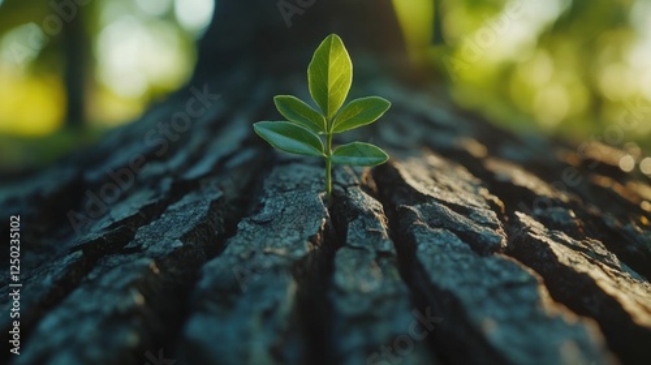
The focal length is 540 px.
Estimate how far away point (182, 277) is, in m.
0.23
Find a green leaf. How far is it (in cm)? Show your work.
Position in the image: (330, 74)
Endpoints: (328, 119), (332, 34)
Size in the image = sqrt((332 - 328)^2 + (119 - 34)^2) = 85 px
True size: about 3.9 cm
Distance from the camera = focal length * true size / size in the image = 540 * 3.9 / 85 = 24.8 cm
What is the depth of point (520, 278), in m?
0.21
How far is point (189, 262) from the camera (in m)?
0.23
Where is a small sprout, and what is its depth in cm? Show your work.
Position in the image: (326, 115)
Endpoints: (328, 201), (335, 34)
Size in the image = sqrt((335 - 328)^2 + (201 - 34)^2) = 167 px
True size: about 8.0 cm
Distance from the camera = focal length * true size / size in the image = 540 * 8.0 / 167 = 25.9 cm
